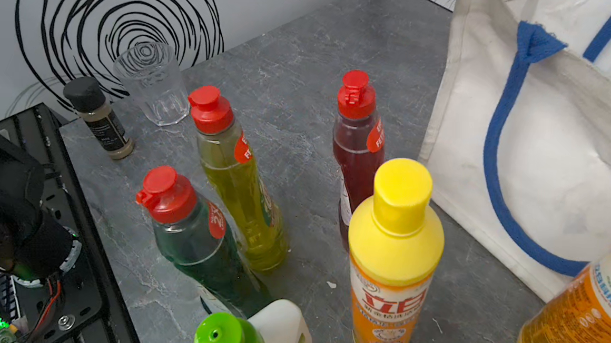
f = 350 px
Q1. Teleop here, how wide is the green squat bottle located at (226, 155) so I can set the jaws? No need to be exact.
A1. Approximately 4 cm.

